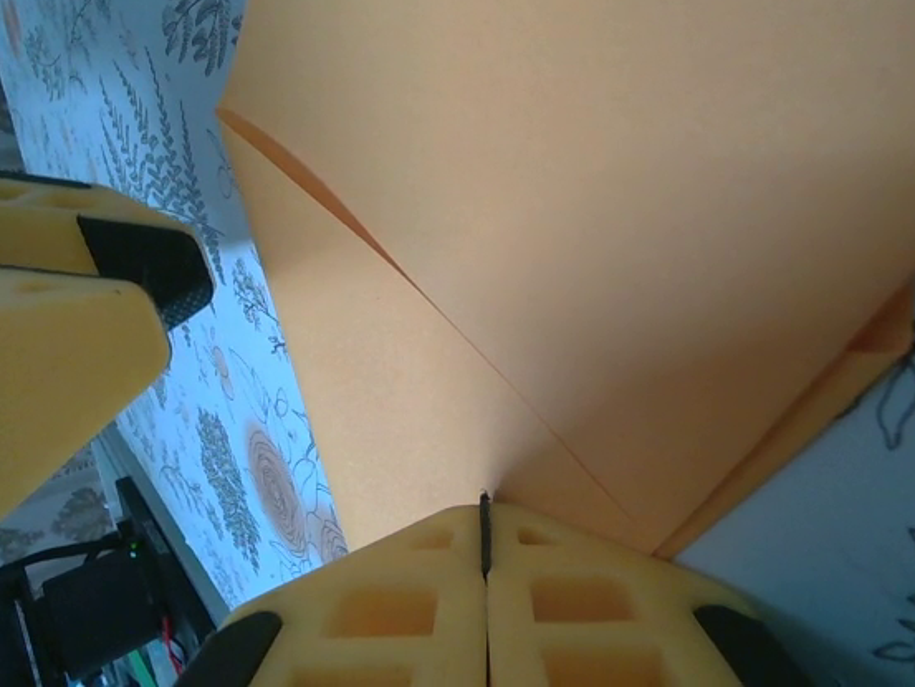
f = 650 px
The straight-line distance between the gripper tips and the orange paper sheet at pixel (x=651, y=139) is 61 mm.
